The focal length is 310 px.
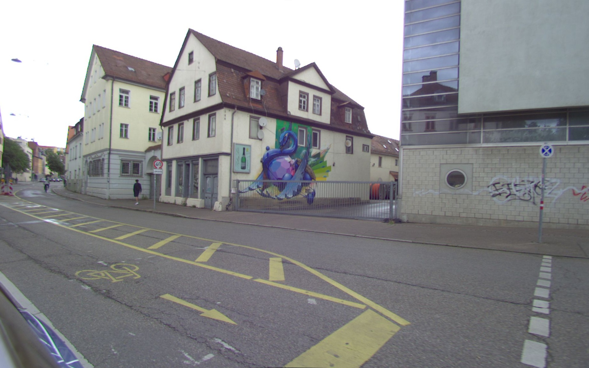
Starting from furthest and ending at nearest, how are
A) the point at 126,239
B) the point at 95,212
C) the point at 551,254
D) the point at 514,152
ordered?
the point at 95,212 > the point at 514,152 > the point at 126,239 > the point at 551,254

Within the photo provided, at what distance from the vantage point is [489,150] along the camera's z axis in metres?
13.6

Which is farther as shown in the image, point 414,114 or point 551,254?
point 414,114

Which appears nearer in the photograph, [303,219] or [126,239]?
[126,239]

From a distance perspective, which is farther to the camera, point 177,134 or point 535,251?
point 177,134

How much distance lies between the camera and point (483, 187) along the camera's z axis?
538 inches

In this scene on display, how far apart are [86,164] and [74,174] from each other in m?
9.28

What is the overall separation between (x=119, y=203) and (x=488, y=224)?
90.9 ft

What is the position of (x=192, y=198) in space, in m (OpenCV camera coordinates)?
(-7.13, 1.11, 22.33)

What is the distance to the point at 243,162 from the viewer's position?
20.4 metres

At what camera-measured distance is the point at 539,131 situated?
12853 millimetres

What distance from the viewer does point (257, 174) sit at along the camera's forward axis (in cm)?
2119

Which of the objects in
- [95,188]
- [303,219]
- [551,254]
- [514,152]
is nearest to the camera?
[551,254]

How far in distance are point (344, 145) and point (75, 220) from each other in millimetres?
20390

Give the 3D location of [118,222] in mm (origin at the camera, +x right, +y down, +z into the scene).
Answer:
(-7875, 1787, 14086)

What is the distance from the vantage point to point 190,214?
19.0m

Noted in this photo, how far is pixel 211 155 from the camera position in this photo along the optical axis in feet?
66.7

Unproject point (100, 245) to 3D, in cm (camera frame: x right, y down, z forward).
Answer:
(-517, 167, 836)

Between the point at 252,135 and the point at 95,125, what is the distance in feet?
66.9

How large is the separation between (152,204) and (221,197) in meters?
10.8

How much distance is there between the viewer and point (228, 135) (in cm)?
1975

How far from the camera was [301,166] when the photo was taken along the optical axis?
23.8 meters

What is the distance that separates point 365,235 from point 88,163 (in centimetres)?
3438
